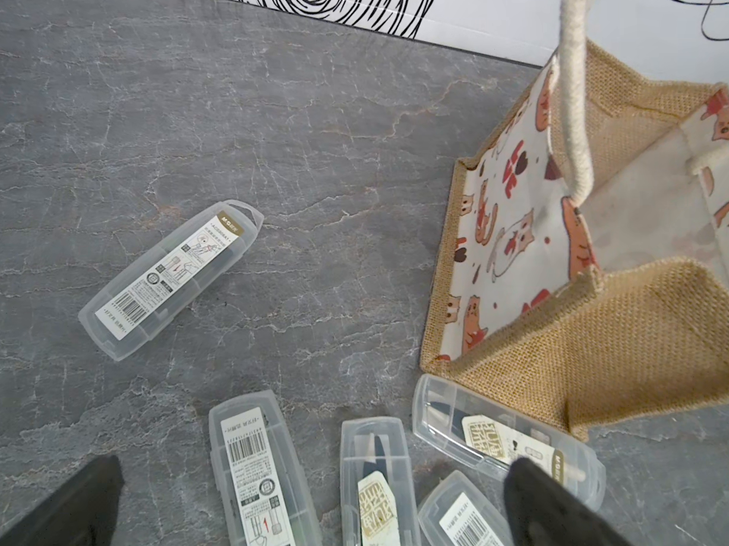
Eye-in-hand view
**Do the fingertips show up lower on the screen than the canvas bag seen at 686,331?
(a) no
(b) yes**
(b)

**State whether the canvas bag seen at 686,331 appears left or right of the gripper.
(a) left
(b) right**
(b)

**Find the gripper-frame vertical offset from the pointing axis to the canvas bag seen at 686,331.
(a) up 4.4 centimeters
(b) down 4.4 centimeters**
(b)

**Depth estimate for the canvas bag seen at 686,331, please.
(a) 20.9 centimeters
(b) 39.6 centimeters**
(a)

